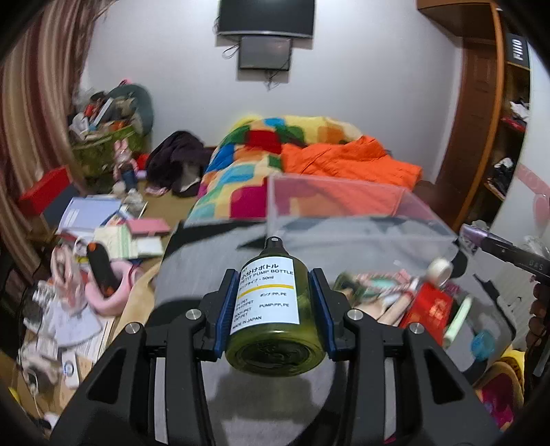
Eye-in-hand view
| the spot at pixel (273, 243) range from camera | 0.131 metres |
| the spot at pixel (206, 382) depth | 0.129 metres |
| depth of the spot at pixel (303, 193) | 0.339 metres |
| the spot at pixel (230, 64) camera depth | 1.294 metres |
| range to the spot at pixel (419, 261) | 0.228 metres |
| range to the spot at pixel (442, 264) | 0.212 metres |
